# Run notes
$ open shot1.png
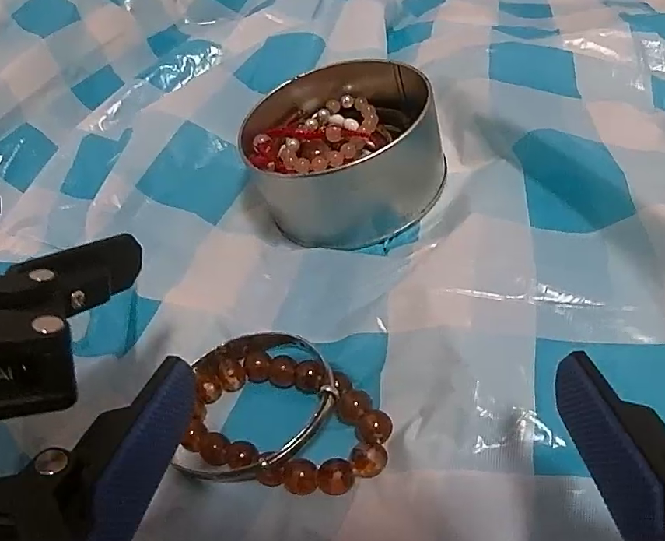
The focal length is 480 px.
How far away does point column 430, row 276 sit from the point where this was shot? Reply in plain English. Point column 430, row 276 lies at roughly 18.4 centimetres from the camera.
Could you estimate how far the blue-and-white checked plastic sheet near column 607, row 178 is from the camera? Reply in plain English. The camera is separated from the blue-and-white checked plastic sheet near column 607, row 178 by 17.4 centimetres.
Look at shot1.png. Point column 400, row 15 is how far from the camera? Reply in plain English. In camera coordinates, point column 400, row 15 has a depth of 39.7 centimetres.
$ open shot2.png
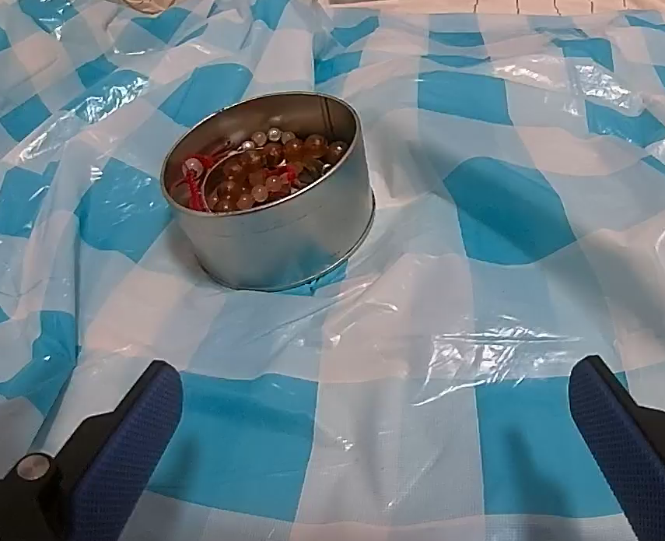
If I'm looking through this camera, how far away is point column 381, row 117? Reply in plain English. From the look of it, point column 381, row 117 is 26.1 centimetres from the camera.
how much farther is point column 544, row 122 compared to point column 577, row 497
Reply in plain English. The distance from the camera to point column 544, row 122 exceeds that to point column 577, row 497 by 13.6 centimetres.
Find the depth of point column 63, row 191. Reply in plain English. Relative to the camera, point column 63, row 191 sits at a depth of 24.2 centimetres.
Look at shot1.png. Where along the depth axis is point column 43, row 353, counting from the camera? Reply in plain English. Along the camera's viewing axis, point column 43, row 353 is 8.4 centimetres out.
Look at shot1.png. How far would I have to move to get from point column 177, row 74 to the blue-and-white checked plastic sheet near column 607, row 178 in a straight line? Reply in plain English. distance from point column 177, row 74 to the blue-and-white checked plastic sheet near column 607, row 178 is roughly 31.1 centimetres
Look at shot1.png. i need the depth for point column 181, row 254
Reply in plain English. From where the picture was taken, point column 181, row 254 is about 23.8 centimetres away.
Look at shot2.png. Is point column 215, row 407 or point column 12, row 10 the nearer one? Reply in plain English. Out of point column 215, row 407 and point column 12, row 10, closest to the camera is point column 215, row 407.
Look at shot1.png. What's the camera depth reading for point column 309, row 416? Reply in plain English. Point column 309, row 416 lies at roughly 16.7 centimetres from the camera.
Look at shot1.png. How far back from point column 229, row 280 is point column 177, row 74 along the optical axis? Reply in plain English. Seen from the camera, point column 177, row 74 lies further off than point column 229, row 280 by about 11.3 centimetres.
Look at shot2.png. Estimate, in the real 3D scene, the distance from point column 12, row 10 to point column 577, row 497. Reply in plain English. Point column 12, row 10 and point column 577, row 497 sit about 56.3 centimetres from each other.
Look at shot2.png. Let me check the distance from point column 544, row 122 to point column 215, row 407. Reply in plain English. The vector from point column 544, row 122 to point column 215, row 407 has a length of 23.4 centimetres.
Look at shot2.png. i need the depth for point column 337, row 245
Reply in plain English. The z-distance from the camera to point column 337, row 245 is 21.8 centimetres.
